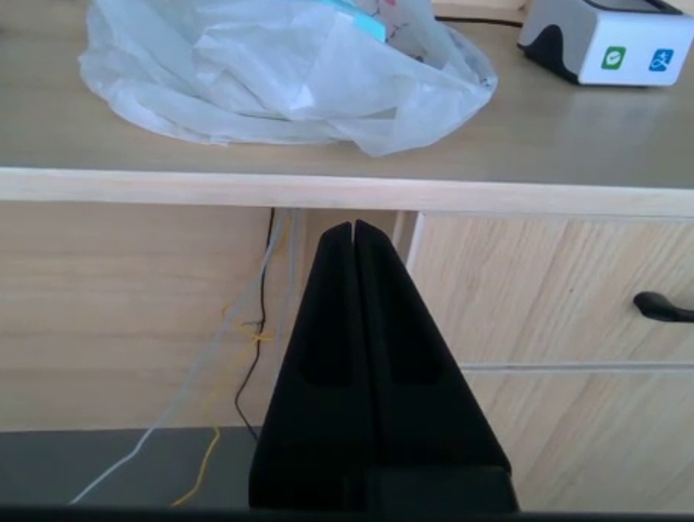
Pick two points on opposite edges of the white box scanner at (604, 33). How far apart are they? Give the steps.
Actual size ≈ 13.5 cm
Edges: (532, 6), (682, 64)
Size in pixels = √((682 − 532)² + (64 − 6)²) = 161 px
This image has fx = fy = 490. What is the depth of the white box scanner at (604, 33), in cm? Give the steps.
Depth = focal length × actual size ÷ size in pixels = 490 × 13.5 ÷ 161 = 41.1 cm
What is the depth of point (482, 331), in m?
0.356
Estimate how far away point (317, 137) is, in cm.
27.4
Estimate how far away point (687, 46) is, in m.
0.378
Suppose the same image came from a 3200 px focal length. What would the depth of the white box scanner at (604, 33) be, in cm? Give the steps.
Depth = focal length × actual size ÷ size in pixels = 3200 × 13.5 ÷ 161 = 268.3 cm
